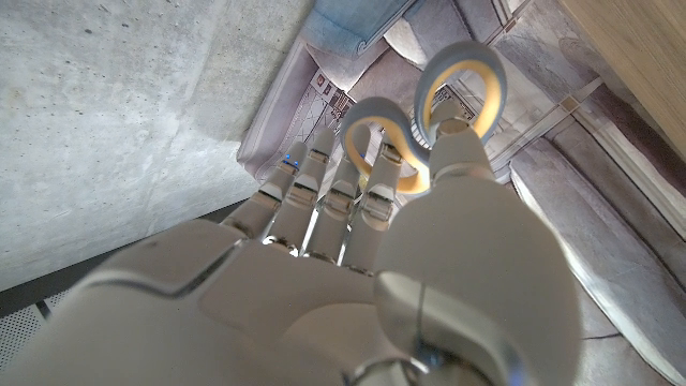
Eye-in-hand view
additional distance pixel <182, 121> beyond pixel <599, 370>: 22.9 cm
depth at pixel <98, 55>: 46.5 cm
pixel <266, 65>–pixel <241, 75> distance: 8.9 cm
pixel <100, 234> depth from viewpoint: 91.3 cm
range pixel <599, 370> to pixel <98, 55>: 118.9 cm
